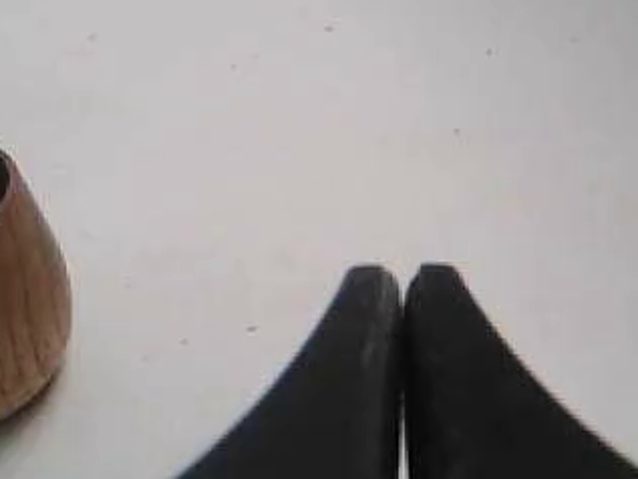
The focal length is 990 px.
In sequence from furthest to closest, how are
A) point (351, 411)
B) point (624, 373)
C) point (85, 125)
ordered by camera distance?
point (85, 125), point (624, 373), point (351, 411)

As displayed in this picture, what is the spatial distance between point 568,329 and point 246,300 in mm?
116

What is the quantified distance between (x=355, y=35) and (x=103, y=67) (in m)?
0.129

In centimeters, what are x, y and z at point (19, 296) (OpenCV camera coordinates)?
(-8.8, 1.6, 30.6)

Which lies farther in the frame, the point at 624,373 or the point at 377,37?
the point at 377,37

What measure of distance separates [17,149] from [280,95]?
12.1 cm

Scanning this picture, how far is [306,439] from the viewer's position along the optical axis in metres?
0.084

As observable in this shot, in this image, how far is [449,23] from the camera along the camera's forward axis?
1.684 ft

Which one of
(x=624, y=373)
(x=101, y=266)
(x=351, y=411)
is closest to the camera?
(x=351, y=411)

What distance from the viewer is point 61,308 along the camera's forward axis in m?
0.330

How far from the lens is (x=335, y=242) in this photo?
392 mm

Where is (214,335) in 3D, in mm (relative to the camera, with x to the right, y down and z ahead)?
(-37, 33, 360)

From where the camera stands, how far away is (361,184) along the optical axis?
1.370ft

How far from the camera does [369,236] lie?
0.393 metres

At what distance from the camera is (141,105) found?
1.554 feet

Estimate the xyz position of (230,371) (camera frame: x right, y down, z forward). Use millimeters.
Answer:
(-30, 44, 348)

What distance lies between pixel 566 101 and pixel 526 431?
0.391 metres

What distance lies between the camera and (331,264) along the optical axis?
383 mm

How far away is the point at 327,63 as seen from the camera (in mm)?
491

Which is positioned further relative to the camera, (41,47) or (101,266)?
(41,47)

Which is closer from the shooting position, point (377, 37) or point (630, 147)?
point (630, 147)

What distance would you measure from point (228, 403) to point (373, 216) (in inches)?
4.06

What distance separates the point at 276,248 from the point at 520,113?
0.136 m
